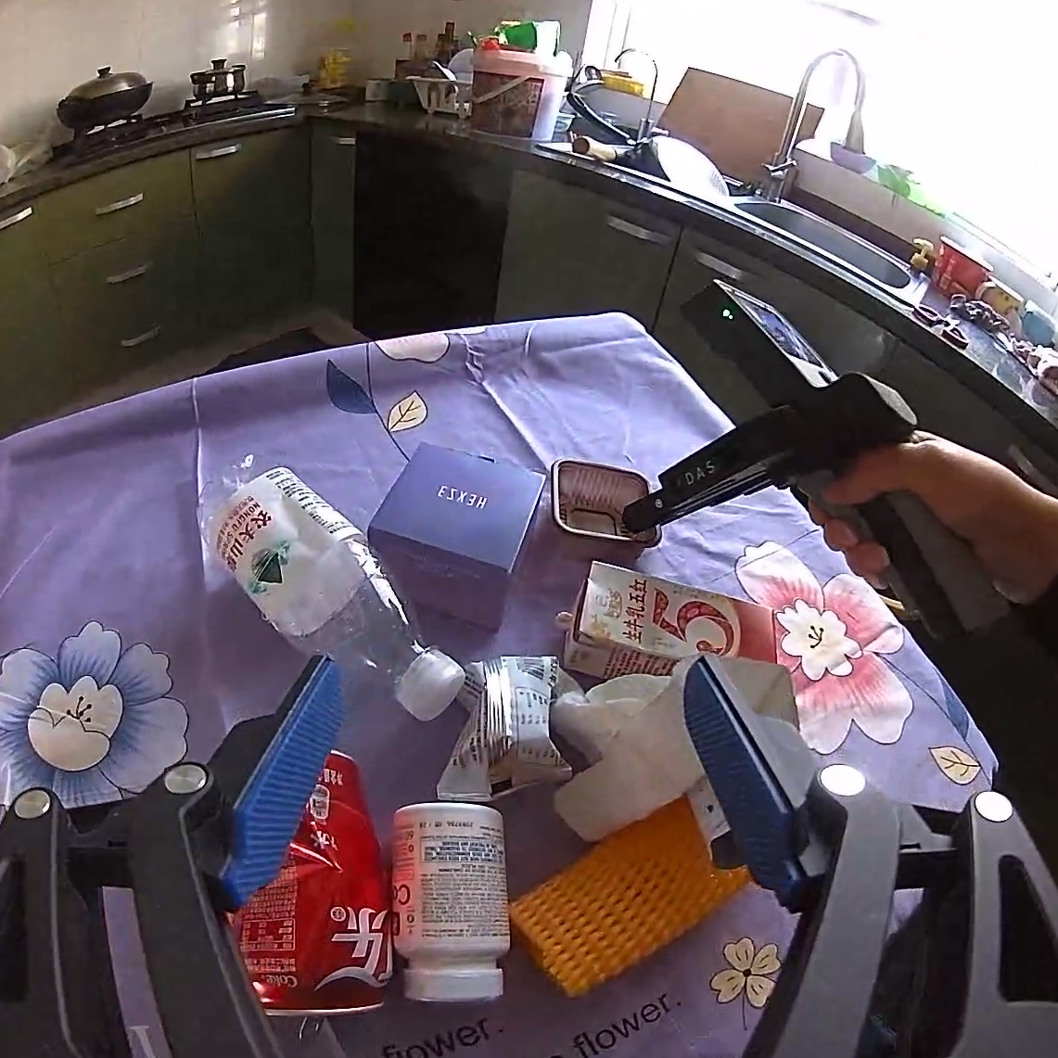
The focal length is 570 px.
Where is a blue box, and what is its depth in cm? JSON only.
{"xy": [458, 518], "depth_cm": 29.4}
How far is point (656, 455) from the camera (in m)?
0.442
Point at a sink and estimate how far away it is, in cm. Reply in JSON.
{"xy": [824, 231], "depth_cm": 96.8}
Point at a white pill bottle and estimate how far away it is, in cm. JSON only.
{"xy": [449, 898], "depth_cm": 17.6}
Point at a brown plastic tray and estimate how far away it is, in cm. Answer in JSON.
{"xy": [592, 509], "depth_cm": 35.6}
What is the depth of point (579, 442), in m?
0.436
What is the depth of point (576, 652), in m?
0.287
